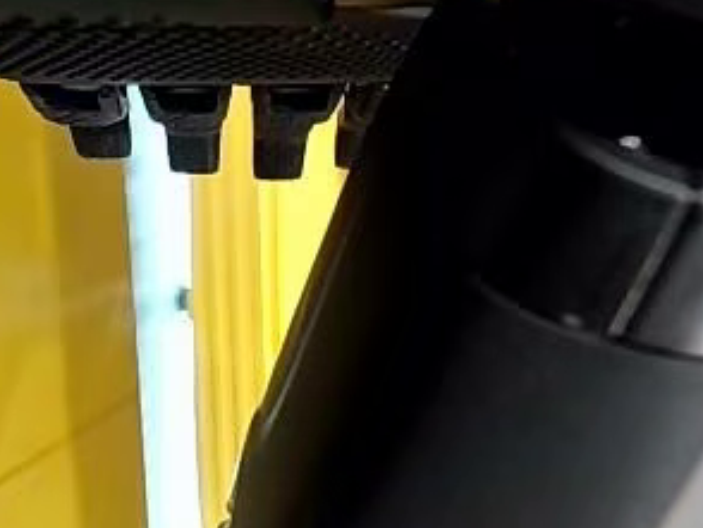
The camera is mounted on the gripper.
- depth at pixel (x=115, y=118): 149 millimeters
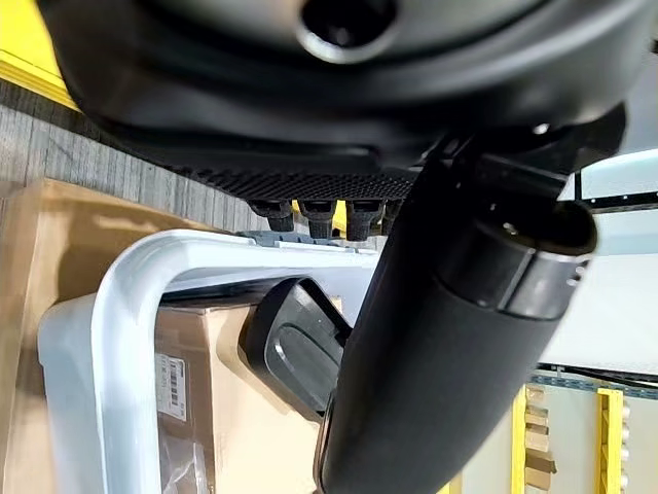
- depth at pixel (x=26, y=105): 473 millimeters
